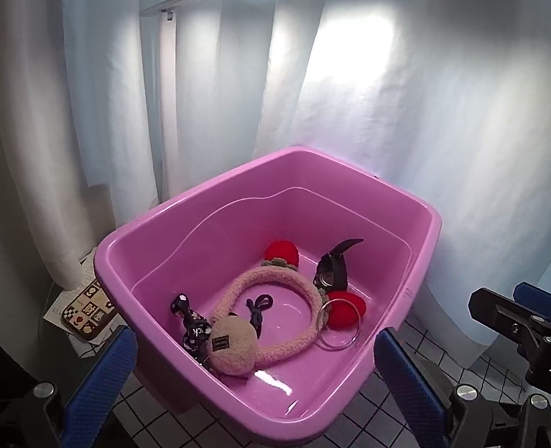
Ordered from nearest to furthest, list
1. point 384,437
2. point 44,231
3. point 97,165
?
point 384,437, point 44,231, point 97,165

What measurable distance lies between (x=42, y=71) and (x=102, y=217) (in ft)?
0.97

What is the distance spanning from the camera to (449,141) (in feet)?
1.16

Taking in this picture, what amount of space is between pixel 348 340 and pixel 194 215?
27.9 cm

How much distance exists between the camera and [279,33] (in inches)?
14.60

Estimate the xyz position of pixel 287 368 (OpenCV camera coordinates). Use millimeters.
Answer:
(18, 190, 362)

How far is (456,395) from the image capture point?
0.06m

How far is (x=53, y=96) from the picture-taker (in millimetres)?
305

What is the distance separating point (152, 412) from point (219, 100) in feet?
1.62

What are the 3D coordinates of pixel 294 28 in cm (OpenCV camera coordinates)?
(3.1, -28.2, 36.1)

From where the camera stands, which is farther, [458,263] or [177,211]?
[458,263]

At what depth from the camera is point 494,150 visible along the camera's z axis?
28.3 centimetres

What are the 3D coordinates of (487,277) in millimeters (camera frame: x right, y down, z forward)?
(273, 63, 306)

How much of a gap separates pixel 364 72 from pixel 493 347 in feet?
1.60

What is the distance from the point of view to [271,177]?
0.43 metres

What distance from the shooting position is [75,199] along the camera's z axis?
418mm

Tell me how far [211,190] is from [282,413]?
28.8cm

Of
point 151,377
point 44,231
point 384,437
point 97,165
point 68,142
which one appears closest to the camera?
point 151,377

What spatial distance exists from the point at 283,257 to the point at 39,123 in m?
0.42

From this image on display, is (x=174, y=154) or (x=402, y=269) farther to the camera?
(x=174, y=154)

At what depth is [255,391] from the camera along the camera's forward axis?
331 millimetres

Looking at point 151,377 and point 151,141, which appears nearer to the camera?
point 151,377

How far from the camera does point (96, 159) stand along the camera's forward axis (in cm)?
41.3
